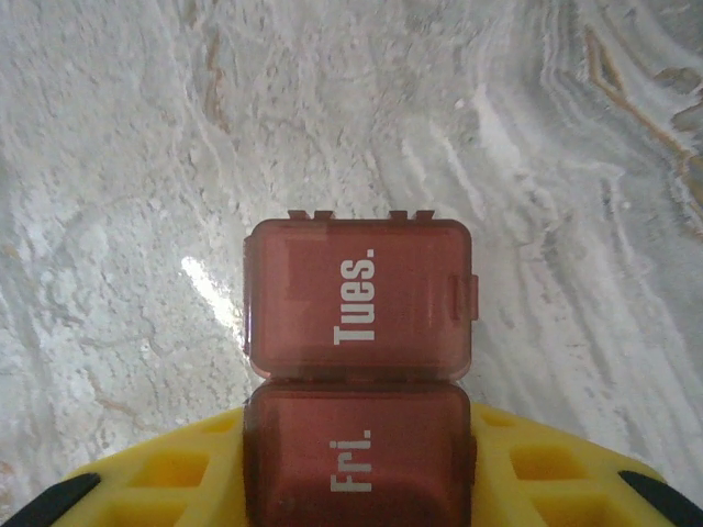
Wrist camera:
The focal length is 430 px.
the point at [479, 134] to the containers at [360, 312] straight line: 7.6 centimetres
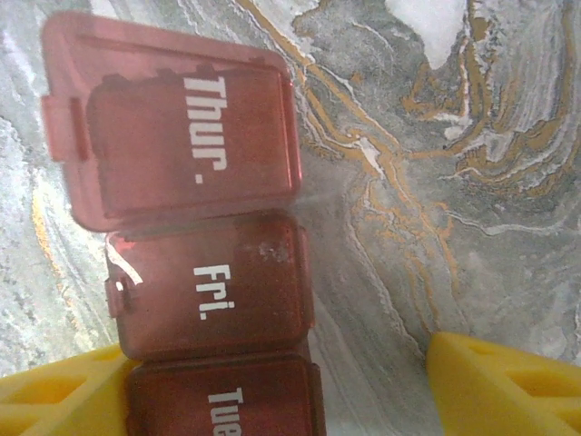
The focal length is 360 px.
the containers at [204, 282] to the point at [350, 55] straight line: 6.5 centimetres
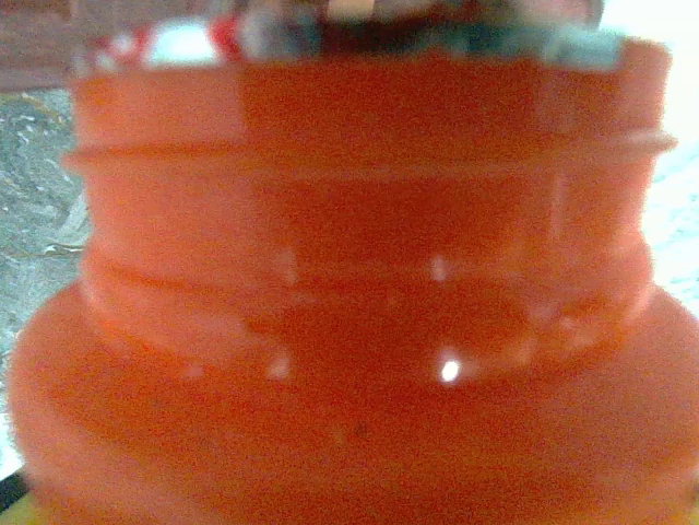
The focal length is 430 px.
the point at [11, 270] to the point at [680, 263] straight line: 16.7 centimetres
